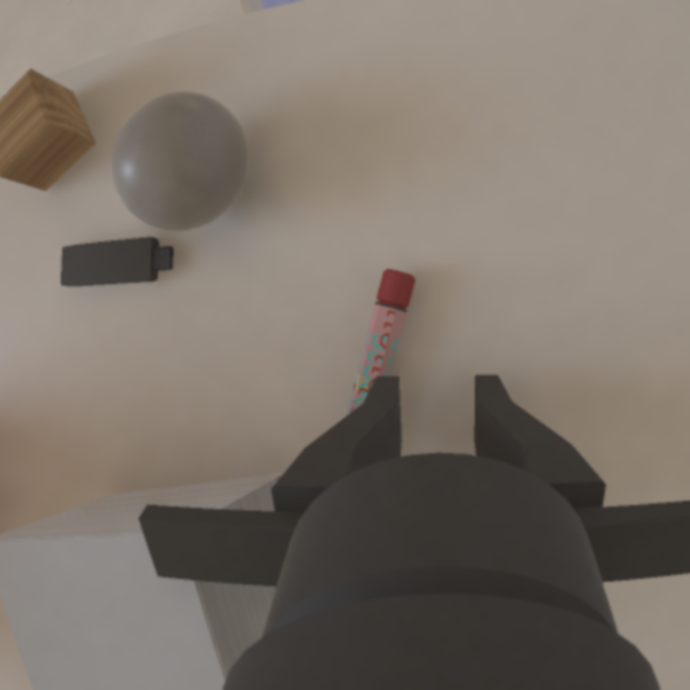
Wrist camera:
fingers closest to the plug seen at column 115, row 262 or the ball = ball
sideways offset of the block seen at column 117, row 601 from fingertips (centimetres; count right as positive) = -7.6
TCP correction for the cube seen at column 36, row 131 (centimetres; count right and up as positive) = [-13.5, 8.4]
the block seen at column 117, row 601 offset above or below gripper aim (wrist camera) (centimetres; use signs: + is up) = -2.4
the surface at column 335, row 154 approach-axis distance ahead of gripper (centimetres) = 4.1
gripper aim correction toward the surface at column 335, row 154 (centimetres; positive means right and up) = [-3.2, 6.7]
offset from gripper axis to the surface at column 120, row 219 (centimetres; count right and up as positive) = [-11.2, 4.9]
